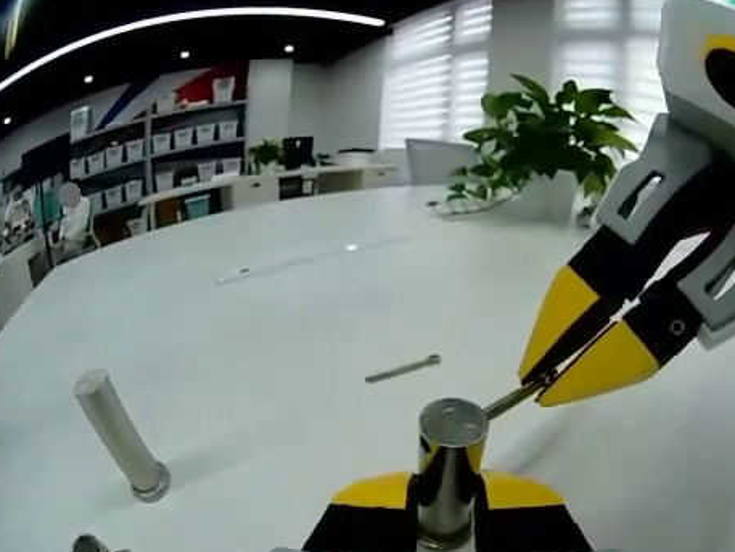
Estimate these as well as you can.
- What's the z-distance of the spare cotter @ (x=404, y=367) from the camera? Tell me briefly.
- Close to 22 centimetres.
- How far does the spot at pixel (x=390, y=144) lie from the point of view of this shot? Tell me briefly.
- Somewhere near 404 centimetres.
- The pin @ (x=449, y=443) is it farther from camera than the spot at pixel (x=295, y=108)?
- Nope
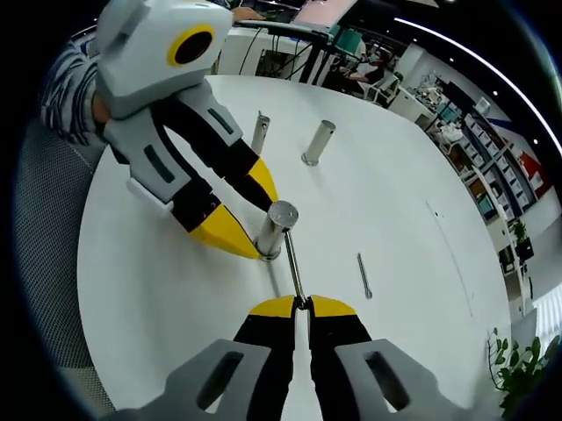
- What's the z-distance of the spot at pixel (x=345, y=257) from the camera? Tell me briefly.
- Close to 19 centimetres.
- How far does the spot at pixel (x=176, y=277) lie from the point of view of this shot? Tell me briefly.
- Somewhere near 13 centimetres.
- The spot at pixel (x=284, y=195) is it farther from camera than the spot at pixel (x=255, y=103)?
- Nope
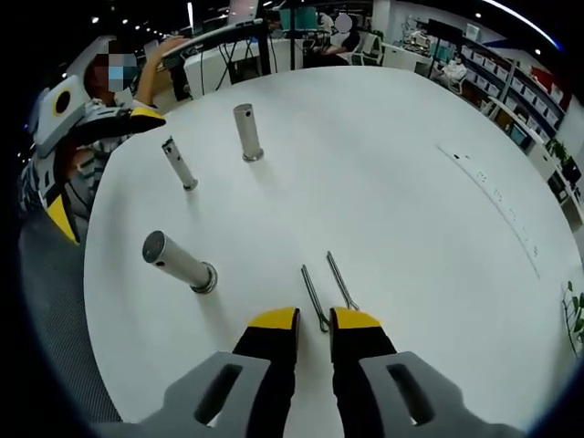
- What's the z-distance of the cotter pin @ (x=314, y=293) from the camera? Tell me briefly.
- Close to 13 centimetres.
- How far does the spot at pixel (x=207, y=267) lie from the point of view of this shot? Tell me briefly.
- Somewhere near 14 centimetres.
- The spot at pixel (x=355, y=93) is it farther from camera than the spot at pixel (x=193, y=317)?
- Yep
